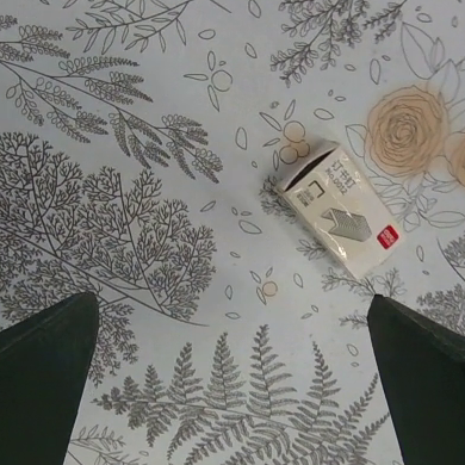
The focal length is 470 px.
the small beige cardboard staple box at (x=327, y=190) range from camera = 18.9 centimeters.
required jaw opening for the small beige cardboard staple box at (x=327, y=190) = 3.0 centimeters.
